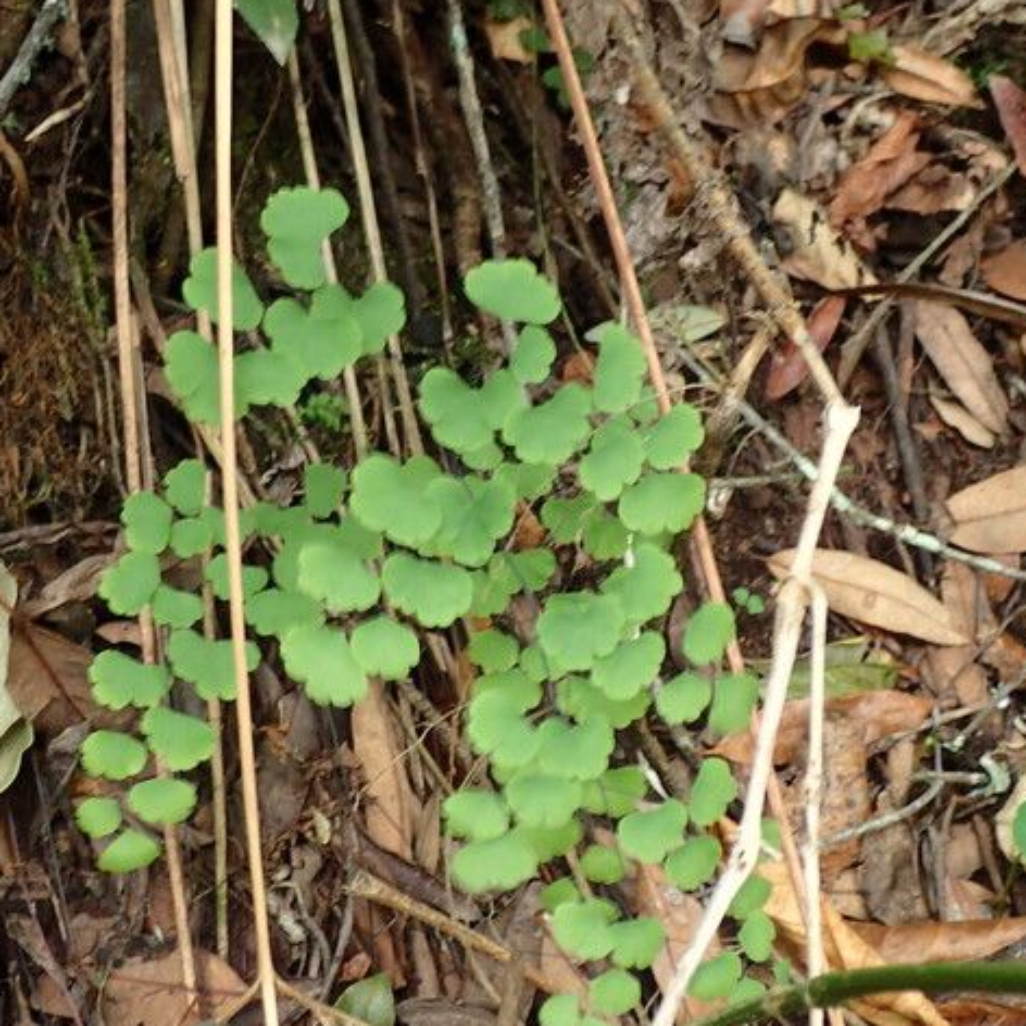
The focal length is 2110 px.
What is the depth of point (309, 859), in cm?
46.1
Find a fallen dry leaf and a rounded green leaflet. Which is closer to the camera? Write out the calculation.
Fallen dry leaf: at (877, 596), depth ≈ 51.6 cm
Rounded green leaflet: at (303, 231), depth ≈ 40.7 cm
Comparison: 40.7 < 51.6
Answer: rounded green leaflet
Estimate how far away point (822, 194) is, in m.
0.53
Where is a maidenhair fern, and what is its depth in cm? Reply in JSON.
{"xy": [477, 581], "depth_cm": 42.3}
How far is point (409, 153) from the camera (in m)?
0.50
